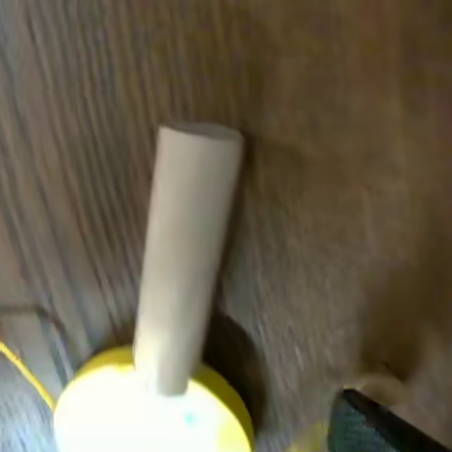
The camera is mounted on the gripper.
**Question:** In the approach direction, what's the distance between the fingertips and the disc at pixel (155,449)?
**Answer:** 0.011 m more.

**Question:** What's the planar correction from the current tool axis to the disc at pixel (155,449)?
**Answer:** You'd move 0.002 m to the left and 0.023 m down.

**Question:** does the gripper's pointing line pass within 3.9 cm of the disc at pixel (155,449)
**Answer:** Yes.

